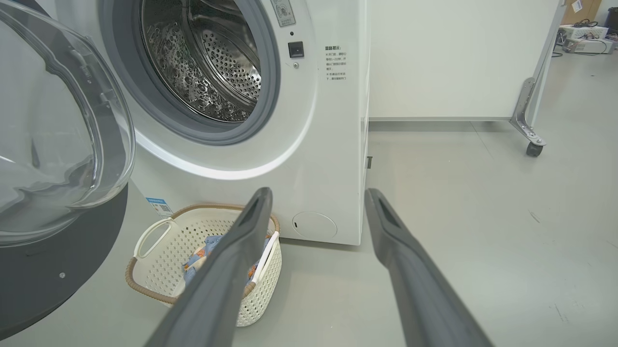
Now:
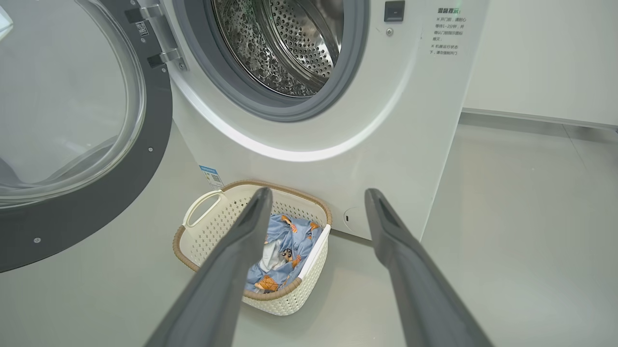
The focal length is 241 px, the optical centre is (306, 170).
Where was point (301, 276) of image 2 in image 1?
[254, 281]
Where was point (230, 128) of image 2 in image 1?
[173, 157]
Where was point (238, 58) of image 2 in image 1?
[175, 92]
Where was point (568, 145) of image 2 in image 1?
[476, 138]
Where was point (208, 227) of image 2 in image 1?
[161, 256]
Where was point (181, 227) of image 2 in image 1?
[133, 259]
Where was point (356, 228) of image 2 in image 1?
[306, 232]
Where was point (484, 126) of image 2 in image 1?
[408, 130]
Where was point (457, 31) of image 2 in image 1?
[342, 62]
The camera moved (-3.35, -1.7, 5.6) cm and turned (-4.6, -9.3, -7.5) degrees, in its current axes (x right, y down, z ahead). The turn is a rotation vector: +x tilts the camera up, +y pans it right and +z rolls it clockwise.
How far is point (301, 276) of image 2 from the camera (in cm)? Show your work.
In image 1: (254, 281)
Lens distortion: small
Without the rotation = (254, 281) rotated by (4.6, 9.3, 7.5) degrees = (283, 251)
Shift in y = 251 - 276 = -25 px
Pixels from centre = 251 - 170 = 81 px
Depth = (focal length · move down - pixels from centre · move ahead) / shift = (241 · (-1.7) - 81 · 5.6) / (-25) = (-409.7 - 453.6) / (-25) = -863.3 / (-25) = 34.5 cm
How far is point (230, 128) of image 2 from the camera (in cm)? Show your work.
In image 1: (173, 157)
Lens distortion: small
Without the rotation = (173, 157) rotated by (4.6, 9.3, 7.5) degrees = (223, 125)
Shift in x = 223 - 230 = -7 px, too small to triangulate
Depth ≈ 48.3 cm
